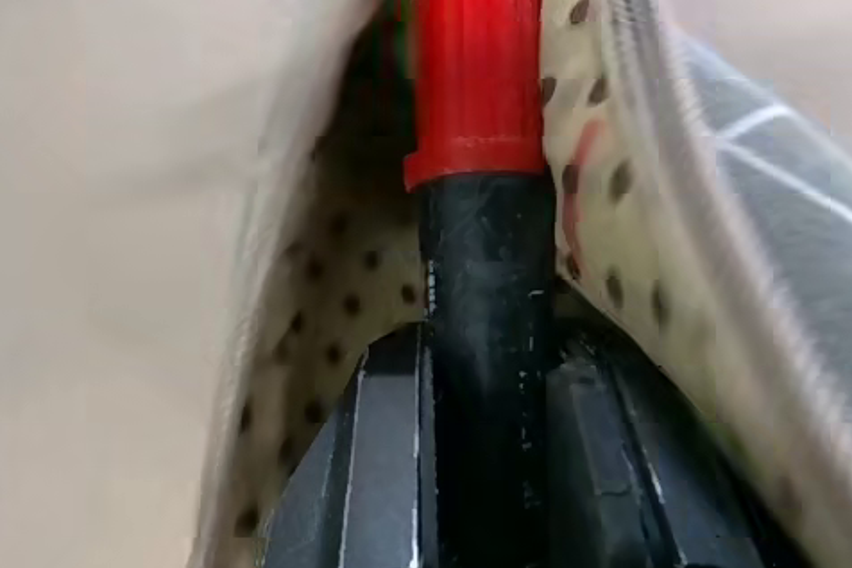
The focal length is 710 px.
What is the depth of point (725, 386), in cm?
7.5
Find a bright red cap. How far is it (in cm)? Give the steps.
Position in the image: (477, 47)
Edge pixels: (416, 60), (540, 59)
Span in pixels = √((540 − 416)² + (60 − 59)²) = 124 px
True span ≈ 1.6 cm
Depth = focal length × true span ÷ span in pixels = 710 × 1.6 ÷ 124 = 9.2 cm
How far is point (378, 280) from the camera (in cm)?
10.6
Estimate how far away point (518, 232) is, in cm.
8.7
